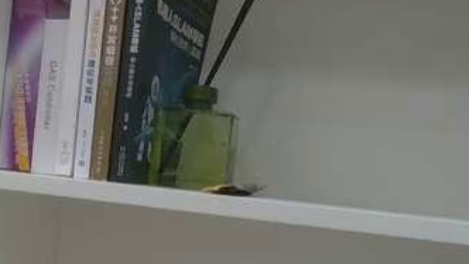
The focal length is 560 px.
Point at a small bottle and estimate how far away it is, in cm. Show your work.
Location: (195, 136)
Edges: (155, 132), (236, 142)
Size in pixels = √((236 - 155)² + (142 - 132)²) = 82 px
Physical size ≈ 9.2 cm
Distance from the camera = focal length × physical size / size in pixels = 560 × 9.2 / 82 = 62.8 cm
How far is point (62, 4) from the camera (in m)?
0.628
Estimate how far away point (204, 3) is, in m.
0.699
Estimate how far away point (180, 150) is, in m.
0.622
